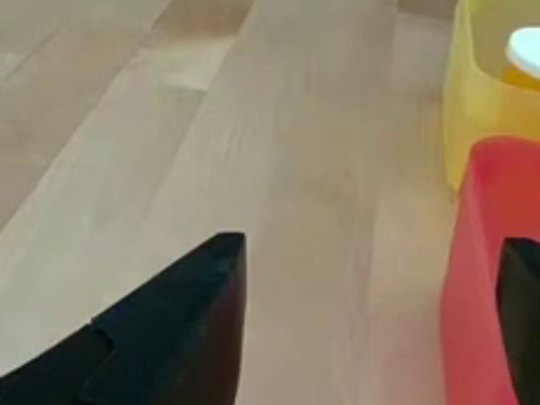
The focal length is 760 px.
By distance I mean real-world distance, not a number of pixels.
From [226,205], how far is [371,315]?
0.262 ft

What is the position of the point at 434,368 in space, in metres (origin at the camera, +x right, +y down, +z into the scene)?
(0.059, 0.059, 0.272)

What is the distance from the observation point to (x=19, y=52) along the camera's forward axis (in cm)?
39.8

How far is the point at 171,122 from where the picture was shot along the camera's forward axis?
36.7 centimetres

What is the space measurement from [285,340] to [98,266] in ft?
0.248

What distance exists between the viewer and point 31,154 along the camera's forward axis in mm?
334

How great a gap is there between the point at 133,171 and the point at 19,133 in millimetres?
57

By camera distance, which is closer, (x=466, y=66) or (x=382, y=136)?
(x=466, y=66)

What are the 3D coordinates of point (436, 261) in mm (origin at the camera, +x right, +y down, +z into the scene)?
(70, 25, 317)

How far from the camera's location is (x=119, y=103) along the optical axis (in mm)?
374

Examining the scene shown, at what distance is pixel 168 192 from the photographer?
328 millimetres

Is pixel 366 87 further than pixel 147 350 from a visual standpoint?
Yes

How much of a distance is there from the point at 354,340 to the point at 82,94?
19.0 centimetres

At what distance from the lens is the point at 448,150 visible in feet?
1.176

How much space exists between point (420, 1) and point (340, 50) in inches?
4.48

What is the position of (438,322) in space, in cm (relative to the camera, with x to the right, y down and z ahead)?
(6.5, 4.5, 29.0)

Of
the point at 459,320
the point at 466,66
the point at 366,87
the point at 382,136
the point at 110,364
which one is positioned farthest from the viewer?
the point at 366,87

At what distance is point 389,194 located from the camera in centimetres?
34.9

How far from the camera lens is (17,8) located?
0.436m

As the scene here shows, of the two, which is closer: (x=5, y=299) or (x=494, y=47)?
(x=5, y=299)

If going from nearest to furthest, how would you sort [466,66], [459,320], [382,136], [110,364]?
[110,364]
[459,320]
[466,66]
[382,136]

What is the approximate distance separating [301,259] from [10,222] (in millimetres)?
115

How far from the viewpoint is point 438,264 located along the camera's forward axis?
1.037ft
